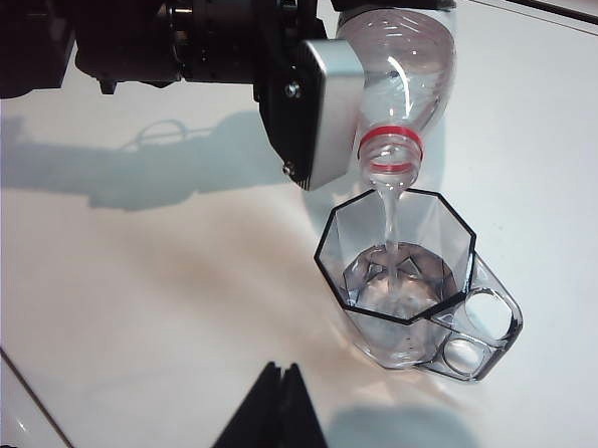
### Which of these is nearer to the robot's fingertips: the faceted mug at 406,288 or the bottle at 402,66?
The bottle.

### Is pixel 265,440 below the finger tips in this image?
Yes.

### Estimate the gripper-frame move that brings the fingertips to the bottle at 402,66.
41 mm to the right / 25 mm up / 154 mm forward.

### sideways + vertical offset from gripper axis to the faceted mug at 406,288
61 mm to the right / 135 mm down.

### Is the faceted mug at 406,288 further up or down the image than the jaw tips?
Up.

